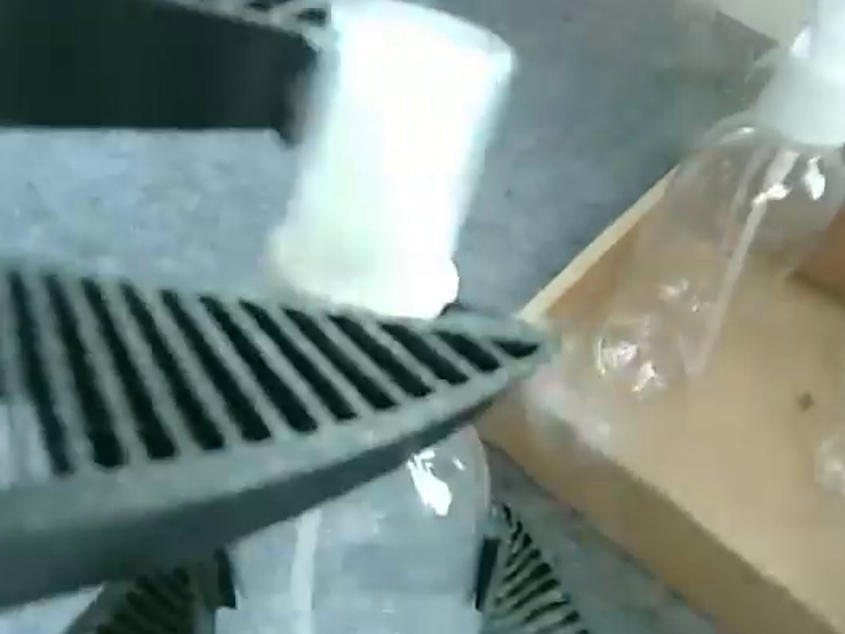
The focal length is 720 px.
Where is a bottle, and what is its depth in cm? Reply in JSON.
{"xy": [749, 202], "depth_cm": 19.1}
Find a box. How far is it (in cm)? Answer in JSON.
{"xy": [711, 495], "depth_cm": 23.2}
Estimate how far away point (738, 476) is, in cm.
23.7
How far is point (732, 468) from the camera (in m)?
0.238
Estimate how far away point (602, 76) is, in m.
0.358
